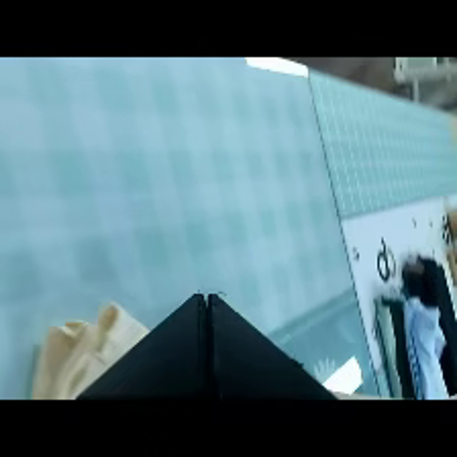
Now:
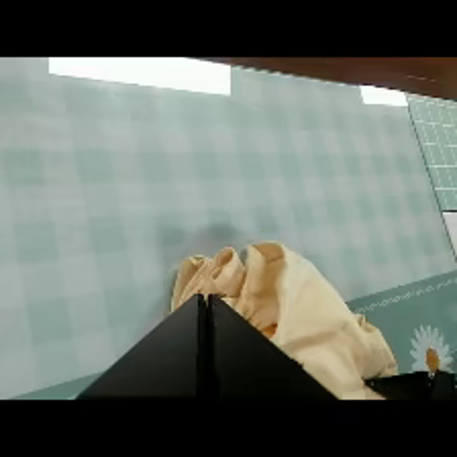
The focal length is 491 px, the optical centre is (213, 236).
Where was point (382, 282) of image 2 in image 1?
[279, 314]
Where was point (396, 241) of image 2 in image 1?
[295, 261]
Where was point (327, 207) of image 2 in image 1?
[219, 225]
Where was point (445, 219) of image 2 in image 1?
[343, 227]
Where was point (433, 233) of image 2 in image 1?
[331, 246]
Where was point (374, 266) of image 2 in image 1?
[271, 295]
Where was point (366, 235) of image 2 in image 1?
[262, 257]
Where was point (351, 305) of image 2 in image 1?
hidden
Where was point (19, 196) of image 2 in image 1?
out of view
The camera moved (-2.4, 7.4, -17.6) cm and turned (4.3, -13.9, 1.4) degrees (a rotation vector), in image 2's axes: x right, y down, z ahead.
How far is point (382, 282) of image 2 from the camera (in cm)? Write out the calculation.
Same point in image 1: (279, 314)
Lens distortion: small
Without the rotation = (279, 314) rotated by (-4.3, 13.9, -1.4) degrees = (412, 356)
Shift in y = 356 - 282 = 74 px
Pixels from centre = 356 - 236 = 120 px
Depth = (focal length * move down - pixels from centre * move ahead) / shift = (491 * 7.4 - 120 * (-17.6)) / 74 = (3633.4 - (-2112)) / 74 = 5745.4 / 74 = 77.6 cm
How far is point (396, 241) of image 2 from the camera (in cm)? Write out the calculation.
Same point in image 1: (295, 261)
Lens distortion: small
Without the rotation = (295, 261) rotated by (-4.3, 13.9, -1.4) degrees = (428, 298)
Shift in y = 298 - 241 = 57 px
Pixels from centre = 298 - 236 = 62 px
Depth = (focal length * move down - pixels from centre * move ahead) / shift = (491 * 7.4 - 62 * (-17.6)) / 57 = (3633.4 - (-1091.2)) / 57 = 4724.6 / 57 = 82.9 cm
